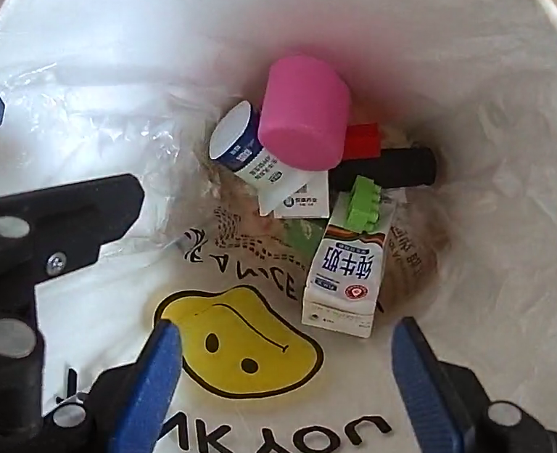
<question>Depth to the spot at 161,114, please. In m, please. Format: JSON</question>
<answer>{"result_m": 0.248}</answer>
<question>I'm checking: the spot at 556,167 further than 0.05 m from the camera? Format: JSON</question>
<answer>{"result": true}</answer>
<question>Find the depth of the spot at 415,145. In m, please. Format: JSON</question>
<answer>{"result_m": 0.347}</answer>
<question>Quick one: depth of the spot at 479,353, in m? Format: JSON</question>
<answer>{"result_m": 0.176}</answer>
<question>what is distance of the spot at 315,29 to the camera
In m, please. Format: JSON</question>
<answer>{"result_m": 0.242}</answer>
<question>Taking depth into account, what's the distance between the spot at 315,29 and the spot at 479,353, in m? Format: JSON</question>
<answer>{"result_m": 0.195}</answer>
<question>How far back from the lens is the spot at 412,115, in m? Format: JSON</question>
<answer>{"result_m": 0.312}</answer>
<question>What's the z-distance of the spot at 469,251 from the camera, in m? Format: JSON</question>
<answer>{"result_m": 0.240}</answer>
